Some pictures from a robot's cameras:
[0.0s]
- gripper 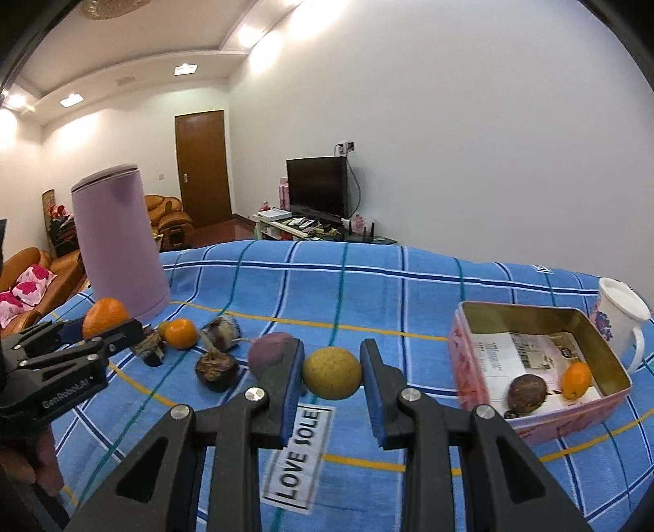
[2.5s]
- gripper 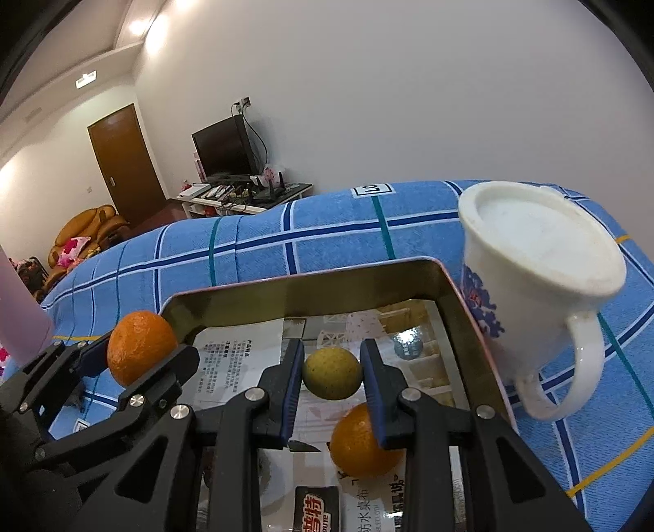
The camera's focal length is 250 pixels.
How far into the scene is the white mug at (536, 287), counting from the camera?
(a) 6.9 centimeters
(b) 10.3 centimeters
a

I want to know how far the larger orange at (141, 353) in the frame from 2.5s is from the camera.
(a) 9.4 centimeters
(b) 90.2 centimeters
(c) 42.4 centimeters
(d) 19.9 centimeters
a

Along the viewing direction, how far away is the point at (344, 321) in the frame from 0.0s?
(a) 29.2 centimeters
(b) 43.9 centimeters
a

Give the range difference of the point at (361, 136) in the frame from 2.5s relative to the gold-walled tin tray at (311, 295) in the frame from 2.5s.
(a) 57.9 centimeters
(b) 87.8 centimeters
b

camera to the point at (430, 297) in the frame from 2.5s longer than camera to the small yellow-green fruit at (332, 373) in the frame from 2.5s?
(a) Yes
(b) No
a

